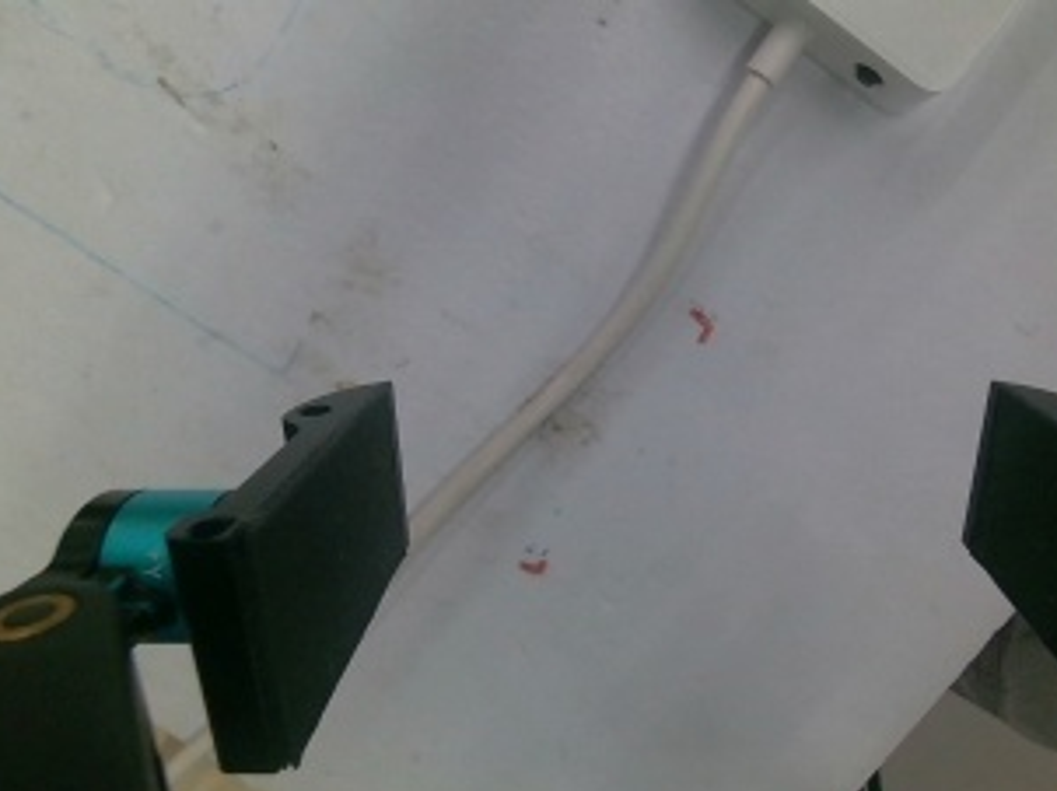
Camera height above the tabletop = 0.239 m
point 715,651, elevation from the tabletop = 0.000 m
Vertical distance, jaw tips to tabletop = 0.130 m
